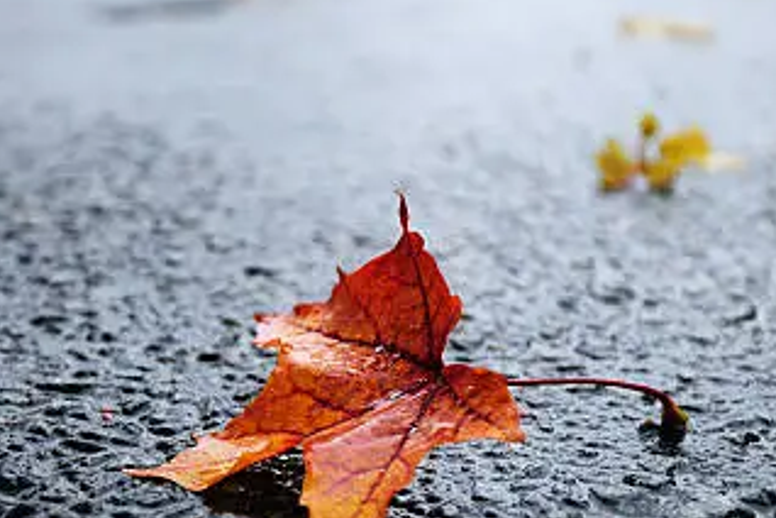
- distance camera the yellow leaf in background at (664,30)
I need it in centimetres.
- approx. 128.0 centimetres
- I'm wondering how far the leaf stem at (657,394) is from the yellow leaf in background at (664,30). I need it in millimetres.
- approx. 837 millimetres
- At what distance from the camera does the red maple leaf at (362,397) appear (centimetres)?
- approx. 44.2 centimetres
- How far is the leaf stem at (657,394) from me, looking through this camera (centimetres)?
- approx. 47.3 centimetres
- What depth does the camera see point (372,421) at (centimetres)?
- approx. 43.6 centimetres
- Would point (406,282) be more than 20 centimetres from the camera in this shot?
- yep
